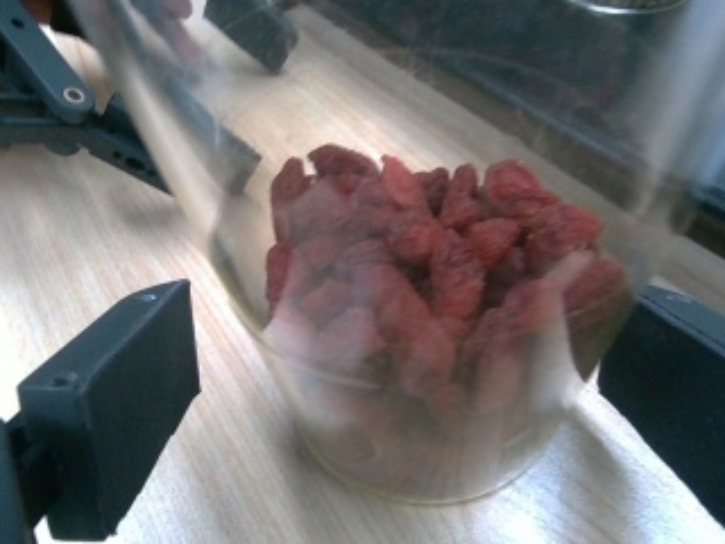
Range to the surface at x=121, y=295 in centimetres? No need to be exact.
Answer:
14 centimetres
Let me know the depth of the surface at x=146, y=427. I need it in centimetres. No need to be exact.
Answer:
7 centimetres
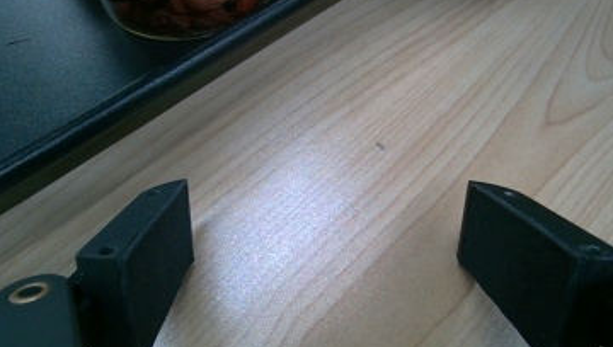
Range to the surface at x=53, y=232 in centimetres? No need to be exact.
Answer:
10 centimetres
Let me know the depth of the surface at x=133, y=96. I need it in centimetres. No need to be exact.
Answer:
11 centimetres
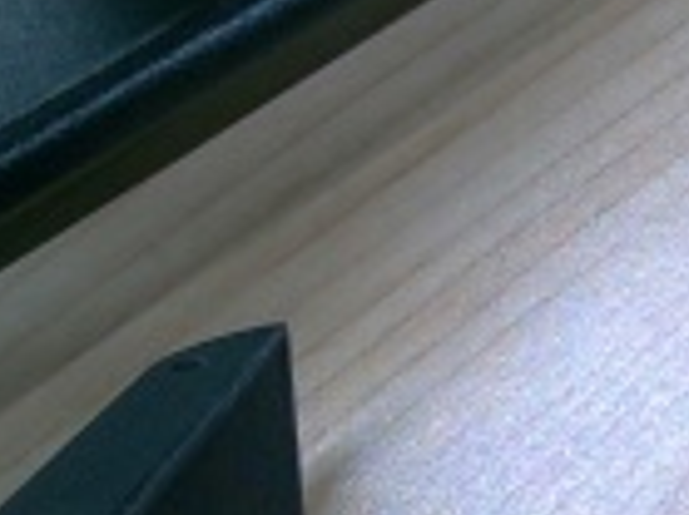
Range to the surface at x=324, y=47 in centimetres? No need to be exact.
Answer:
14 centimetres
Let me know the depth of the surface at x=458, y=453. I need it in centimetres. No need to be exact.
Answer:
11 centimetres
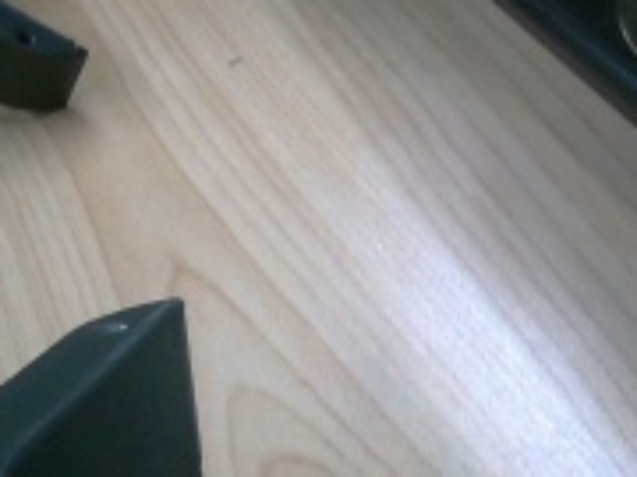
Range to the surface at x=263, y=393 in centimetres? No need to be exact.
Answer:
13 centimetres
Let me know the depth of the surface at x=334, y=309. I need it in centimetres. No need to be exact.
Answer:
14 centimetres
